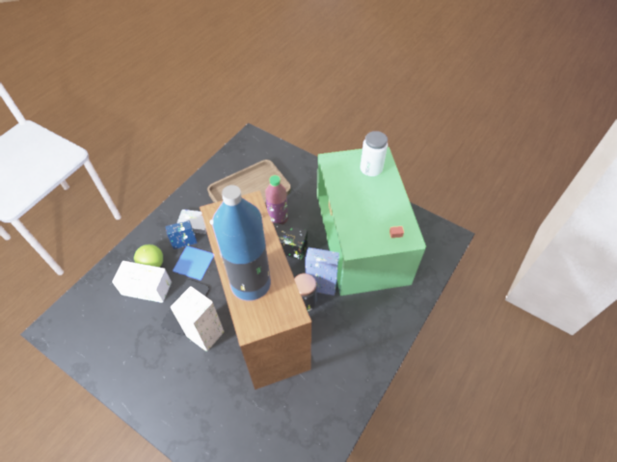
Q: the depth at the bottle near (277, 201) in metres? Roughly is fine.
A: 1.4 meters
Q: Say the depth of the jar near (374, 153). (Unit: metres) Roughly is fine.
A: 1.3 meters
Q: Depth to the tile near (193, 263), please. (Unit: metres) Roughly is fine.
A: 1.4 meters
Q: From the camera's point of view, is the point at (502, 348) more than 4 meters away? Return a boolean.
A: false
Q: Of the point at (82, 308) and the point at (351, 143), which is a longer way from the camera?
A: the point at (351, 143)
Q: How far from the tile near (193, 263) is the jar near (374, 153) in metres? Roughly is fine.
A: 0.6 meters
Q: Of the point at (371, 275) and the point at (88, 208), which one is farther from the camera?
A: the point at (88, 208)
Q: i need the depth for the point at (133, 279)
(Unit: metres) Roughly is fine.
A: 1.3 meters
